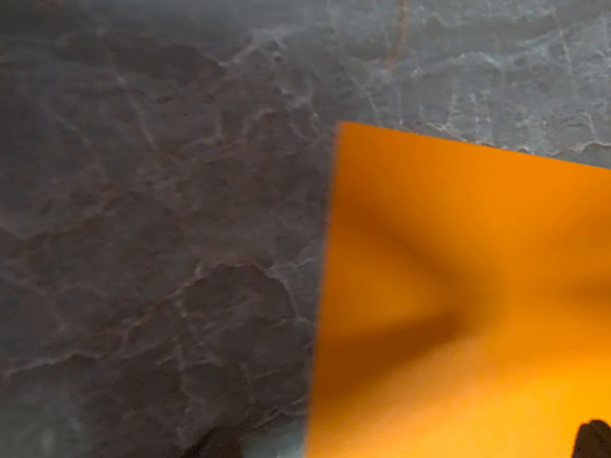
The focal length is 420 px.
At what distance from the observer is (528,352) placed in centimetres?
11.9

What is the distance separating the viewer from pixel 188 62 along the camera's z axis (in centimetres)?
9.2

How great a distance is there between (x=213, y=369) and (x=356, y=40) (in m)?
0.078

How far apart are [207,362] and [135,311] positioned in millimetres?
19

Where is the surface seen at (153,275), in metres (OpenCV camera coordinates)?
(-0.030, 0.009, 0.099)

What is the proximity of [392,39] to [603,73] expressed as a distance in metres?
0.071

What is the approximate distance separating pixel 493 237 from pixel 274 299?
0.061 meters

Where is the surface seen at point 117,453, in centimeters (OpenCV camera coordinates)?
(-3.8, 4.5, 10.4)

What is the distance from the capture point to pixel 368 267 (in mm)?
106

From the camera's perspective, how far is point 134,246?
0.097 m

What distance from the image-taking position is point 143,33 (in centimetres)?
9.1

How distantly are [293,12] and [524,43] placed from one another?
2.48 inches

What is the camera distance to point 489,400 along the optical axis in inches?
4.70

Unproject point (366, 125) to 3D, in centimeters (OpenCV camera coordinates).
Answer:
(1.5, -2.4, 10.0)

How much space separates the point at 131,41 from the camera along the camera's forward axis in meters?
0.091

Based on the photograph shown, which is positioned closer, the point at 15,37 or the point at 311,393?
the point at 15,37

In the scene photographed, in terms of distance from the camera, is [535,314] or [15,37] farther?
[535,314]

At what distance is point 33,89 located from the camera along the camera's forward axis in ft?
0.295

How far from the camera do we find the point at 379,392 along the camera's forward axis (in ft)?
0.369

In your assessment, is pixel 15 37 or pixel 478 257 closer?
pixel 15 37

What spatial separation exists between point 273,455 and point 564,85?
0.123 m
